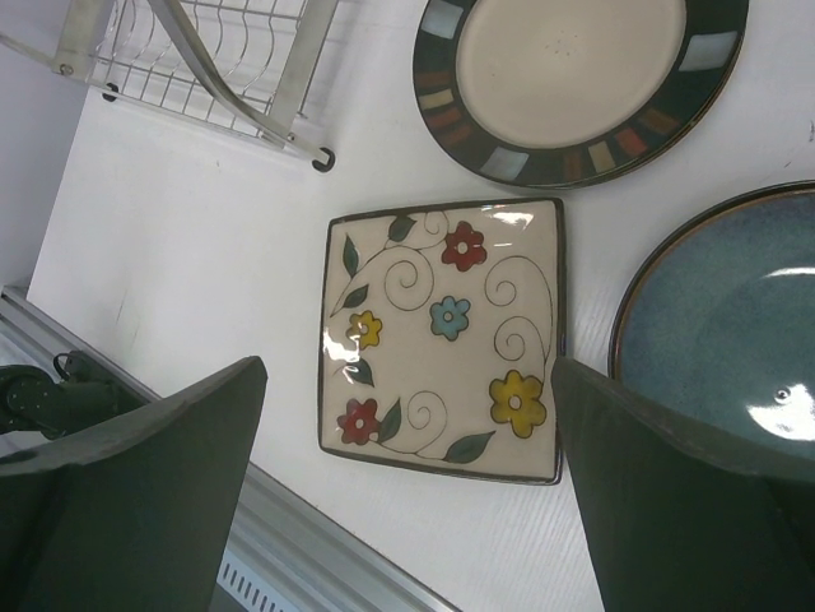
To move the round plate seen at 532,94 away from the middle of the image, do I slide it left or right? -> Right
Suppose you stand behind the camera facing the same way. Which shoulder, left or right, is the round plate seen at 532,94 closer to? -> Right
